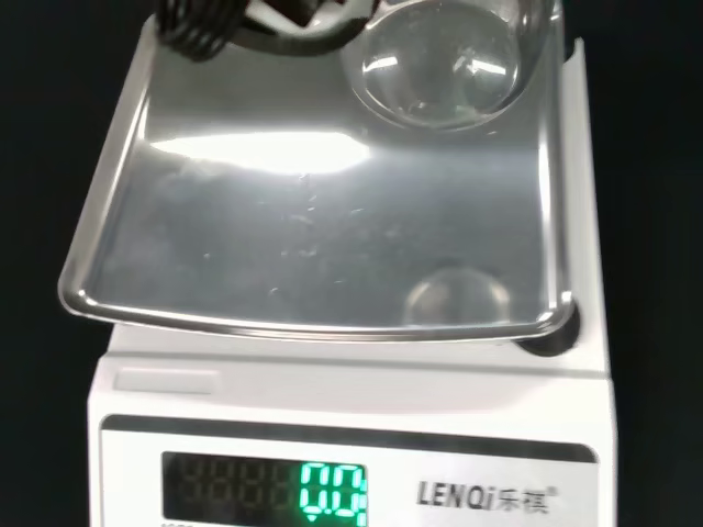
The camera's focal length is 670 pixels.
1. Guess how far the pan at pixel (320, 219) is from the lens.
approximately 257 millimeters
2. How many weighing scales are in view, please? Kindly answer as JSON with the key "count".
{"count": 1}
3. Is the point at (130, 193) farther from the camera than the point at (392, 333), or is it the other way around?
the point at (130, 193)
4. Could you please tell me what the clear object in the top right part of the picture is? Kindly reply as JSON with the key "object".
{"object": "a clear, round, cup-like container"}
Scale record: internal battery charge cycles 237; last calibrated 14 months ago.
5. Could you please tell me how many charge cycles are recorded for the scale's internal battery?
237 charge cycles
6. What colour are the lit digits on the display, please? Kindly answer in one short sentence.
The lit digits are green.
